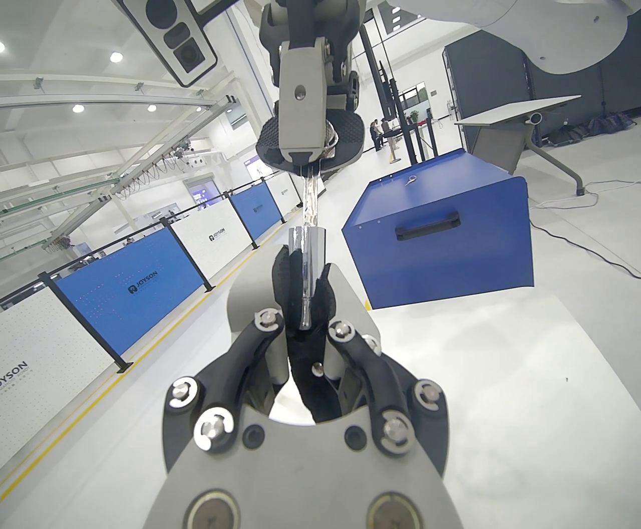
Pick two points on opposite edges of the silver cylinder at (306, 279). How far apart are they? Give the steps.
Real size ≈ 5.1 cm
Edge pixels: (306, 226), (306, 329)
Size in the image = 329 − 226 = 103 px
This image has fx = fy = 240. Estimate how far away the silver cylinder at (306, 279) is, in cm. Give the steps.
Depth = focal length × real size ÷ size in the image = 240 × 5.1 ÷ 103 = 11.9 cm
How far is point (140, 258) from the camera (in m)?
2.771
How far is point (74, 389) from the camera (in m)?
2.110
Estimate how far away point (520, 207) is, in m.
0.489
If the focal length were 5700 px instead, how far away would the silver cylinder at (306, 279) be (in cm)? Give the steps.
Depth = focal length × real size ÷ size in the image = 5700 × 5.1 ÷ 103 = 282.2 cm
